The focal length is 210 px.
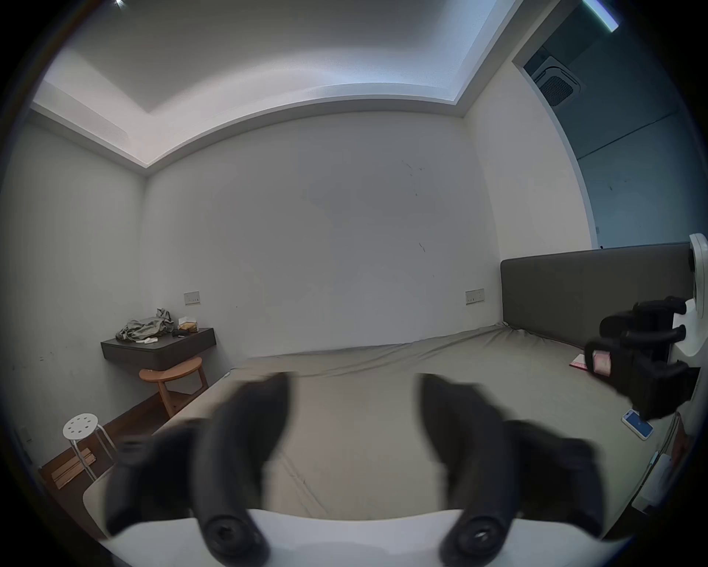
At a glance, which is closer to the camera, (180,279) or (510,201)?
(510,201)

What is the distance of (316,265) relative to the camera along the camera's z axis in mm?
1388

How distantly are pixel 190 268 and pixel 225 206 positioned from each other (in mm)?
584

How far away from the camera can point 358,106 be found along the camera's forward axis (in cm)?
130.0

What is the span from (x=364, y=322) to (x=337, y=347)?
253mm

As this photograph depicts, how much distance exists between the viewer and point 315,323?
1.397 m

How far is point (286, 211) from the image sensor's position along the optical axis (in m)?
1.372

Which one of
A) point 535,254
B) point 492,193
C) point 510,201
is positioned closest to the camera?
point 535,254

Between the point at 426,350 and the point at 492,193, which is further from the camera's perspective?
the point at 492,193

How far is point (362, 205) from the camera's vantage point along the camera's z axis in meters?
1.385

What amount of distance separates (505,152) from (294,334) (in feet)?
6.680

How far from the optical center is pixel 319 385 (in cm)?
93.2

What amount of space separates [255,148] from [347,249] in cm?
115.5

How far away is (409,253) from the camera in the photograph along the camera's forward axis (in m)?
1.401

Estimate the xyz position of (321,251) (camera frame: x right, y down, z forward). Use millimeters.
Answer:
(-220, -221, 1386)

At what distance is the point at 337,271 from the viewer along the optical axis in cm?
139.2

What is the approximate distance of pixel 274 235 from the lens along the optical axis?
1.375 metres

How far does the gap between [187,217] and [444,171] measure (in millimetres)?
2135

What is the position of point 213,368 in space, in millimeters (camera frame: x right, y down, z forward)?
(-1164, 696, 1392)

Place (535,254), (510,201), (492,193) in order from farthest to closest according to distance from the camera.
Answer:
1. (492,193)
2. (510,201)
3. (535,254)

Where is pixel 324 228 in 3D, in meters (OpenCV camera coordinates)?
(-0.205, -0.379, 1.382)

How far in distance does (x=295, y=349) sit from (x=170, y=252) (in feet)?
4.587

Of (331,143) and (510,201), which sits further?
(331,143)
